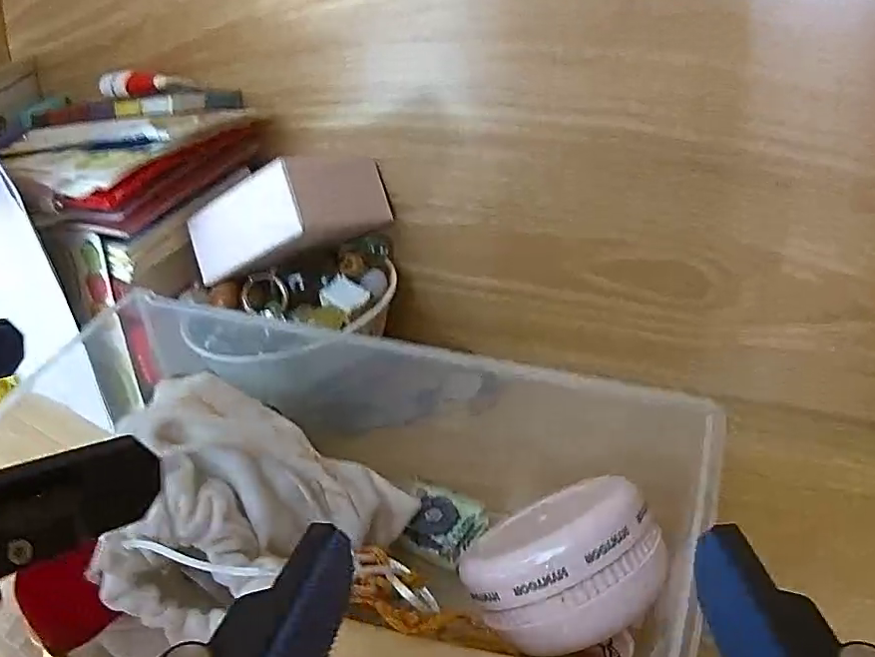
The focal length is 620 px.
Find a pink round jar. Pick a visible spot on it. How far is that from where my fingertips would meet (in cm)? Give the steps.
Where the fingertips would meet: pixel (525, 551), depth ≈ 12.9 cm
Pink round jar: pixel (566, 568), depth ≈ 15.7 cm
Forward = object depth − fingertip depth = 15.7 − 12.9 = 2.8 cm
Right of the fingertips ≈ 1.1 cm
Down from the fingertips ≈ 1.3 cm
Total distance = √(forward² + right² + down²) = √(2.8² + 1.1² + 1.3²) = 3.3 cm
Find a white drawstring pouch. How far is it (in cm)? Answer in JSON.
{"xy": [231, 478], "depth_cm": 16.3}
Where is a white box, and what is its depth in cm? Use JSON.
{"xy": [251, 229], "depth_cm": 24.4}
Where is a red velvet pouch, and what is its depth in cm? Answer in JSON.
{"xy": [57, 598], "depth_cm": 14.2}
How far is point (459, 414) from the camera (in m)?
0.22
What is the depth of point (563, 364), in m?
0.32
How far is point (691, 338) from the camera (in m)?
0.29
